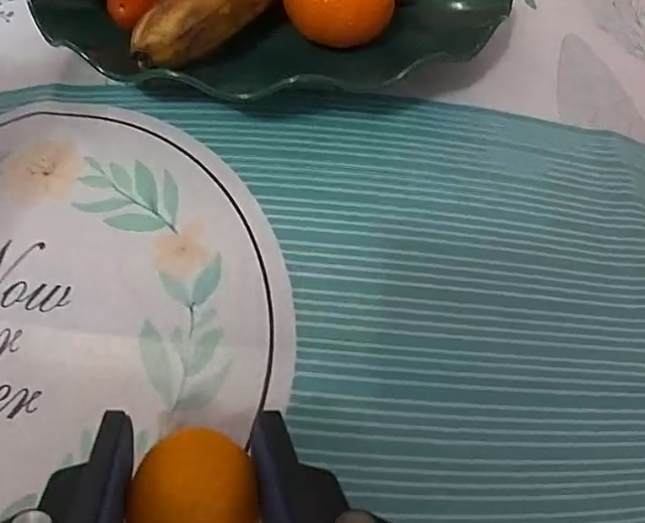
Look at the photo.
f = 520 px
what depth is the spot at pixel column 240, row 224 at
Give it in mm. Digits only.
171
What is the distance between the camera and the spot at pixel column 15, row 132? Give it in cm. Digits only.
18.4
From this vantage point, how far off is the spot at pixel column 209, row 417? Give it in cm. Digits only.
14.2
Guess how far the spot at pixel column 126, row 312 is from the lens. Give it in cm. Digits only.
15.4
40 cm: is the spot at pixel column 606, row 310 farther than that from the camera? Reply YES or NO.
NO.
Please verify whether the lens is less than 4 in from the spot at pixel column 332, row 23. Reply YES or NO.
NO.
